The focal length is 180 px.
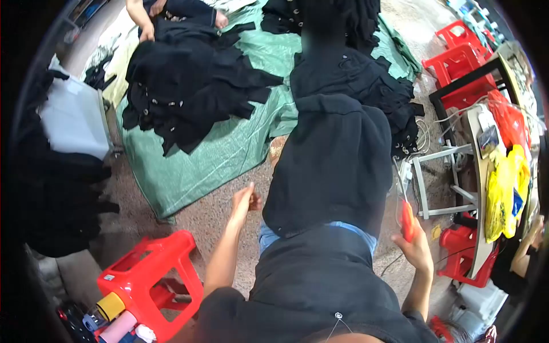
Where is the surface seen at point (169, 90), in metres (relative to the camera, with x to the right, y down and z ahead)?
(-0.408, -0.307, 0.486)

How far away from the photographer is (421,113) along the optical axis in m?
0.773

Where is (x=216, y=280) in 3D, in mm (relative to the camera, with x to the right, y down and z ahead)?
(-152, 246, 333)

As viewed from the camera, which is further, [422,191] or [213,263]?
[422,191]

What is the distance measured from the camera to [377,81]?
2.310 ft

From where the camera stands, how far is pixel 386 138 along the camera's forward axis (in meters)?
0.395

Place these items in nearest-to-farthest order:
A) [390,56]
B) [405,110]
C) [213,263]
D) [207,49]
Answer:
[213,263]
[207,49]
[405,110]
[390,56]

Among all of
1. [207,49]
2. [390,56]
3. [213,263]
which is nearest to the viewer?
[213,263]

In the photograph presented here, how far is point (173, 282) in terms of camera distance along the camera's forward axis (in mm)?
733

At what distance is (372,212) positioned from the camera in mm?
422

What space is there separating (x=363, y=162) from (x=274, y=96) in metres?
0.552

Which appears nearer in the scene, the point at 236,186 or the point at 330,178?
the point at 330,178

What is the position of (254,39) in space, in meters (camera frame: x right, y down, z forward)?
(-0.157, -0.747, 0.746)

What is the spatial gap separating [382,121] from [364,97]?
0.424 meters

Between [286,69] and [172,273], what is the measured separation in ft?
4.119

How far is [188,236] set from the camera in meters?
0.741

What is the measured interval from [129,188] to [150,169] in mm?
213

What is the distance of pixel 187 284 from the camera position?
0.573 m

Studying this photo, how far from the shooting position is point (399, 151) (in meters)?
0.753

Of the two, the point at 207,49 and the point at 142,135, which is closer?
the point at 207,49

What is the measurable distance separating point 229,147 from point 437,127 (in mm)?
1269

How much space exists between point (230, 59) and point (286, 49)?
1.111 feet

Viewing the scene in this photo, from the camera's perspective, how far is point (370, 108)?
391 mm
